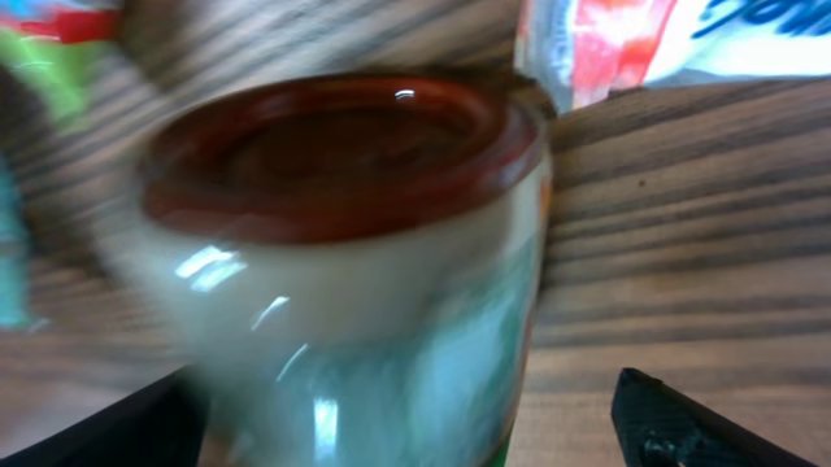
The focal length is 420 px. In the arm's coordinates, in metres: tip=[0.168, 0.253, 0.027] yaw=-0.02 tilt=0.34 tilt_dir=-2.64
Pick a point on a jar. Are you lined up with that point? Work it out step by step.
Jar: pixel (353, 374)
Where the gripper would land: (412, 381)
Gap right in the image ~ -0.012 m
Gap up in the image ~ 0.003 m
Image right, in the arm's axes = (cos(yaw), sin(yaw)) = (cos(-0.02), sin(-0.02)) = (1.000, -0.020)
Image up, in the arm's axes = (-sin(yaw), cos(yaw)) = (0.020, 1.000)
Move = gap right * image right + gap up * image up = -0.012 * (1.000, -0.020) + 0.003 * (0.020, 1.000) = (-0.012, 0.003) m
Goal = tip + move = (0.168, 0.253) + (-0.012, 0.003) = (0.156, 0.256) m
Length of the move = sqrt((-0.012)**2 + 0.003**2) = 0.012 m
Lined up (within 0.02 m)? 0.012 < 0.02, so yes
